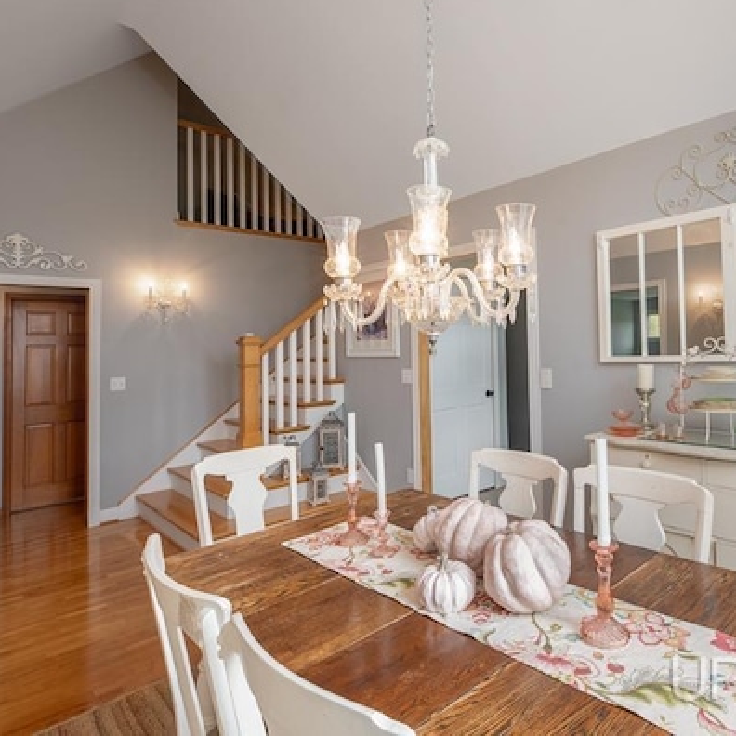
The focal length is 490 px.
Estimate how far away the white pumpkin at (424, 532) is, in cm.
144.5
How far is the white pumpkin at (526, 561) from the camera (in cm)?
111.5
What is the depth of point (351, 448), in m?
1.585
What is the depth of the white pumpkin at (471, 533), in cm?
129.1
